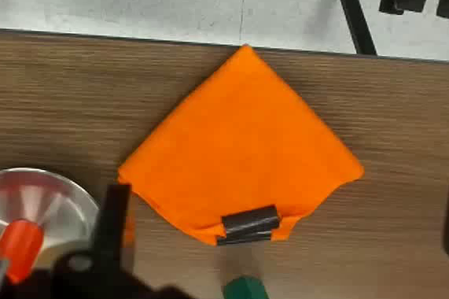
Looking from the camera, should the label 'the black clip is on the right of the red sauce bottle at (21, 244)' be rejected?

no

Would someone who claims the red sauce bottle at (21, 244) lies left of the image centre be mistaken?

no

